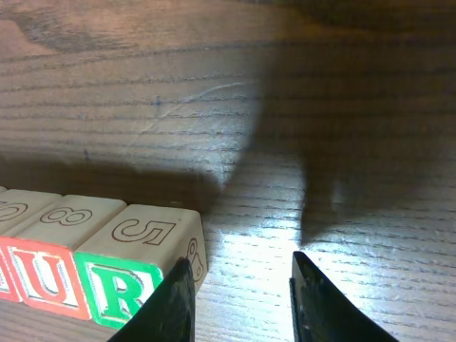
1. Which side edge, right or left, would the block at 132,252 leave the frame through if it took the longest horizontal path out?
right
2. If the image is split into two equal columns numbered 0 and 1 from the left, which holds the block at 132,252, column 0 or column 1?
column 0
